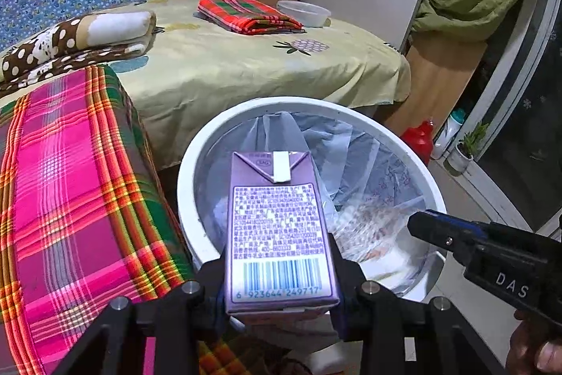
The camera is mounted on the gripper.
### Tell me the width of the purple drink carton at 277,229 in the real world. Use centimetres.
3.8 cm

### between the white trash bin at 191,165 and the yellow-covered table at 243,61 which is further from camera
The yellow-covered table

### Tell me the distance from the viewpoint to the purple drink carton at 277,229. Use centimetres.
9.0 cm

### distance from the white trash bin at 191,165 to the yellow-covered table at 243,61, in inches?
16.1 in

